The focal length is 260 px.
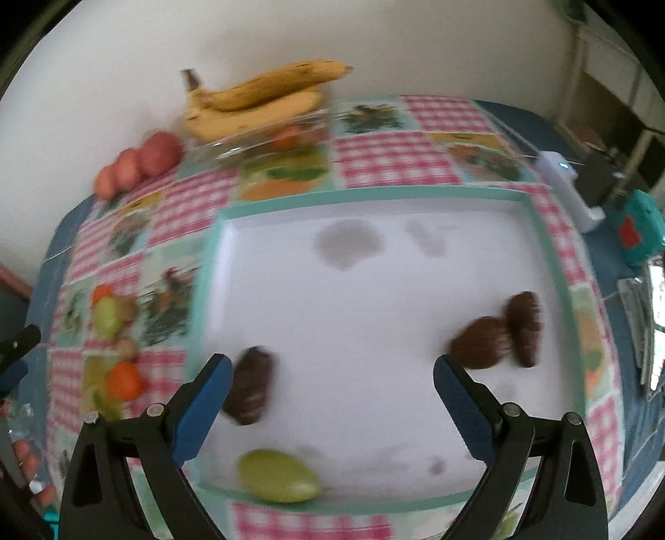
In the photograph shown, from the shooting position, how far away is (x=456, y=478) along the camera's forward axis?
12.8 centimetres

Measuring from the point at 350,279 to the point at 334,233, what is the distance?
4.6 cm

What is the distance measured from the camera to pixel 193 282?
230 mm

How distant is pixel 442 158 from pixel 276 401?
296 millimetres

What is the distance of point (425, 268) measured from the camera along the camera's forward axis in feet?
0.64

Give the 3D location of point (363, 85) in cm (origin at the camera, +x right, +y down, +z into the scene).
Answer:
(5.3, -33.2, 32.7)

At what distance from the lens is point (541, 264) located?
17.3 centimetres

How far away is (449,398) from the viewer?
90 mm

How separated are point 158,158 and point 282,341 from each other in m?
0.36

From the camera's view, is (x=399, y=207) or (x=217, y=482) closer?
(x=217, y=482)

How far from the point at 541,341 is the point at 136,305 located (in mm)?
394

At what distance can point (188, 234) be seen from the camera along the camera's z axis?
0.828 feet

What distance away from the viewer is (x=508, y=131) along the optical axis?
27.5 cm

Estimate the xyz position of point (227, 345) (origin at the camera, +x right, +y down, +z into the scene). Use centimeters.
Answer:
(-8.4, 4.9, 19.3)

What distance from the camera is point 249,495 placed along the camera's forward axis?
12.7 centimetres

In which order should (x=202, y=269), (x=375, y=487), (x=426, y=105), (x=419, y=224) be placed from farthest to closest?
1. (x=426, y=105)
2. (x=419, y=224)
3. (x=202, y=269)
4. (x=375, y=487)

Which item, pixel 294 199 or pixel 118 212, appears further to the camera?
pixel 118 212
